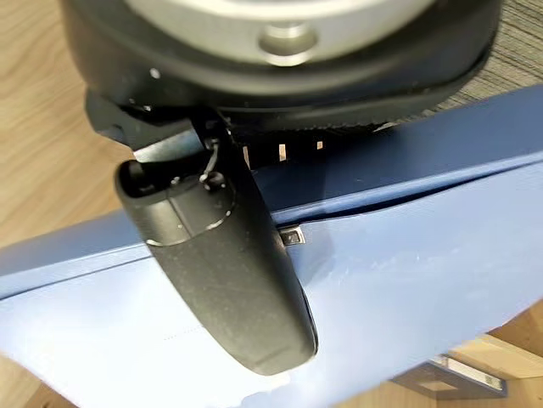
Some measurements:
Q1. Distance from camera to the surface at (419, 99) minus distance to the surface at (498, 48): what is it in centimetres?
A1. -48.0

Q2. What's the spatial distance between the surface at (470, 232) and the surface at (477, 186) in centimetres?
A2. 2.9

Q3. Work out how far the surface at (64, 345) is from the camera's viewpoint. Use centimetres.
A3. 12.4

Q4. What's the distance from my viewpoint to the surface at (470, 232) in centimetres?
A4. 11.1

